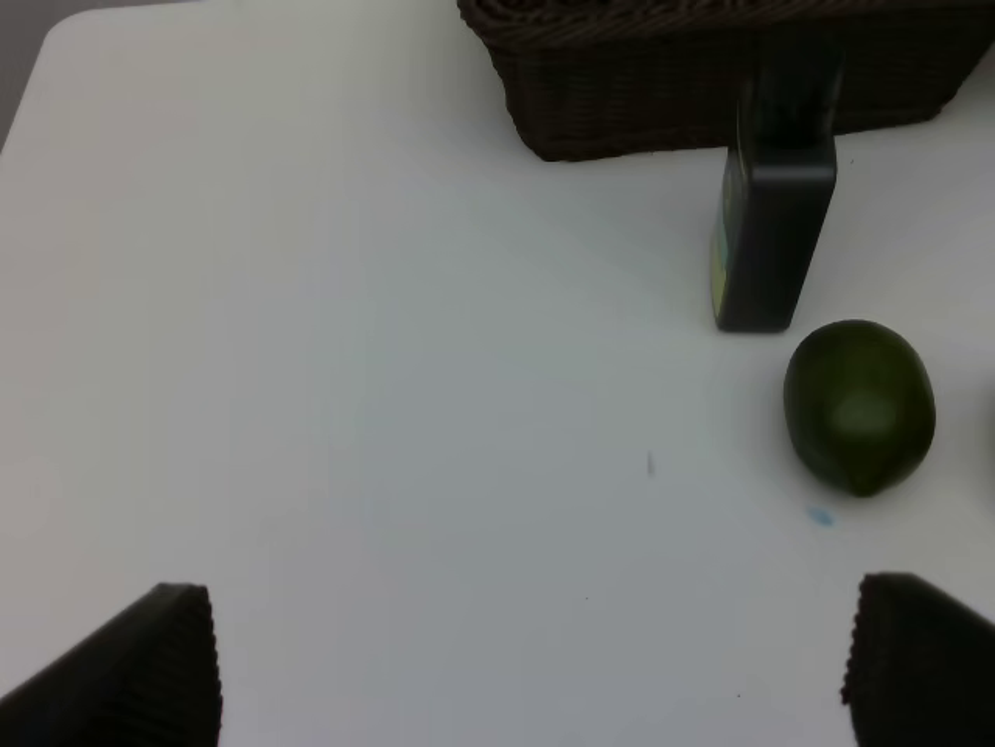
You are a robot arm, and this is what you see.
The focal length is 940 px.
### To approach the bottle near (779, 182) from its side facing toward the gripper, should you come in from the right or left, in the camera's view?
Left

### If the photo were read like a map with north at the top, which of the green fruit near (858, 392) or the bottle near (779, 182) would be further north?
The bottle

